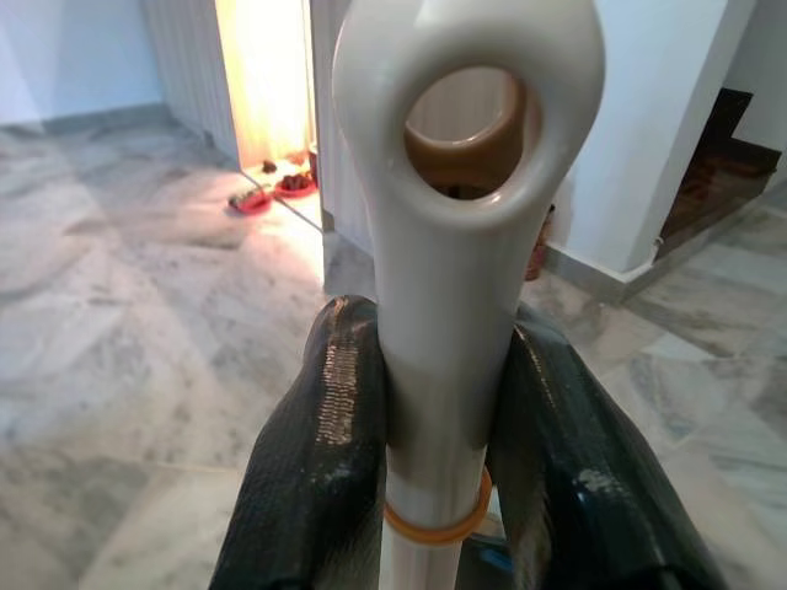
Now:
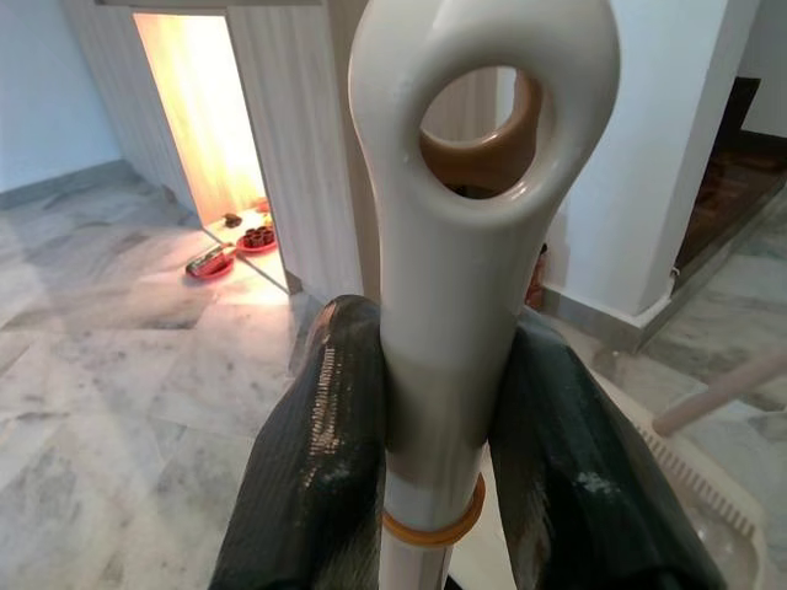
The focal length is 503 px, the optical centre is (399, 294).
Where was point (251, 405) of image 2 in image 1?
[291, 311]
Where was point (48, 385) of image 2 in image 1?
[111, 279]
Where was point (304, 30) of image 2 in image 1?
out of view
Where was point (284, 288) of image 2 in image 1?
[318, 226]
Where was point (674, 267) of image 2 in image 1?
[658, 237]
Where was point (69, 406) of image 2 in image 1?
[132, 297]
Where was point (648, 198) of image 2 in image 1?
[644, 170]
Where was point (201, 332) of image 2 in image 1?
[244, 253]
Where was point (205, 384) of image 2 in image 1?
[251, 292]
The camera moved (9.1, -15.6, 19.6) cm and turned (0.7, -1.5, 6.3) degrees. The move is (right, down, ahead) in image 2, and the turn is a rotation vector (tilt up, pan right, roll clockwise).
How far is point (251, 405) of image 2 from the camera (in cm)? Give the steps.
Match in image 1: (291, 311)
Lens distortion: small
With the camera's turn undone = (291, 311) rotated by (-0.7, 1.5, -6.3) degrees = (307, 328)
Disparity in y = 328 - 405 = -77 px
Pixels from centre = 328 - 294 = 34 px
Depth = (focal length * move down - pixels from centre * move ahead) / disparity = (503 * (-15.6) - 34 * 19.6) / (-77) = (-7846.8 - 666.4) / (-77) = -8513.2 / (-77) = 110.6 cm
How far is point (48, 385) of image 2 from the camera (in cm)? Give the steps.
Match in image 1: (111, 279)
Lens distortion: small
With the camera's turn undone = (111, 279) rotated by (-0.7, 1.5, -6.3) degrees = (129, 316)
Disparity in x = 129 - 48 = 81 px
Pixels from centre = 129 - 399 = -270 px
Depth = (focal length * move right - pixels from centre * move ahead) / disparity = (503 * 9.1 - (-270) * 19.6) / 81 = (4577.3 - (-5292)) / 81 = 9869.3 / 81 = 121.8 cm
